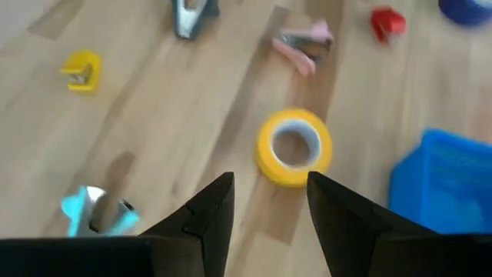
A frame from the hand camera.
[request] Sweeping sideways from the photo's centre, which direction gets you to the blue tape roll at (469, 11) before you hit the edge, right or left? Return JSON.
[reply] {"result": "right"}
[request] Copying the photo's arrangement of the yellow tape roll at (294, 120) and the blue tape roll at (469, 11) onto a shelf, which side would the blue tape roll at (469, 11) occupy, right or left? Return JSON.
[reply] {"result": "right"}
